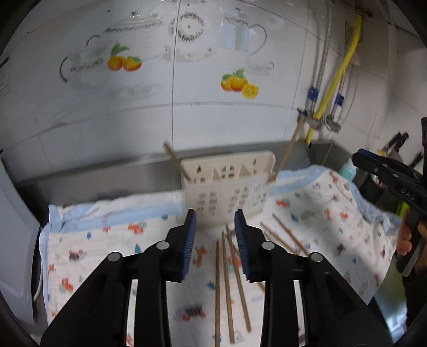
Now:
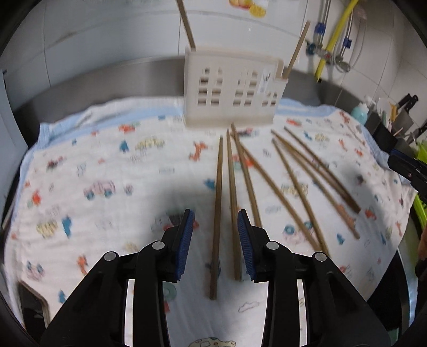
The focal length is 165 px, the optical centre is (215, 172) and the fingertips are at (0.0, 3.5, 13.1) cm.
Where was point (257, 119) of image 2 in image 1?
[249, 215]
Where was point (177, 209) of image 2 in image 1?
[189, 304]
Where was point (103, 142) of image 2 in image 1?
[117, 242]
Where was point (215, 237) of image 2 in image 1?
[216, 321]
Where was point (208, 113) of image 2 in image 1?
[206, 220]
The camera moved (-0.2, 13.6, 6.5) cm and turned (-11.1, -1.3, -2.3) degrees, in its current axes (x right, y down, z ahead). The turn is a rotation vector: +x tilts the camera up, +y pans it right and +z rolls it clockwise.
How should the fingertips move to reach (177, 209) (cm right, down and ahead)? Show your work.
Same point in image 1: (189, 304)
Lens distortion: too large to triangulate
Depth ≈ 18.5 cm
Right of the camera ≈ -4.3 cm
Down from the camera ≈ 4.3 cm
From the fingertips = (right, down, depth) - fingertips = (-4.3, 4.3, 18.5) - (0.0, 3.5, 13.1) = (-4.3, 0.8, 5.4) cm
Would the fingertips close on that exact spot? no
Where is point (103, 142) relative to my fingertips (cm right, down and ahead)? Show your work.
Same point in image 1: (117, 242)
Lens distortion: too large to triangulate
Depth ≈ 24.3 cm
Right of the camera ≈ -20.1 cm
Down from the camera ≈ -5.5 cm
From the fingertips = (right, down, depth) - fingertips = (-20.1, -5.5, 24.3) - (0.0, 3.5, 13.1) = (-20.1, -9.0, 11.2) cm
Would the fingertips close on that exact spot? no
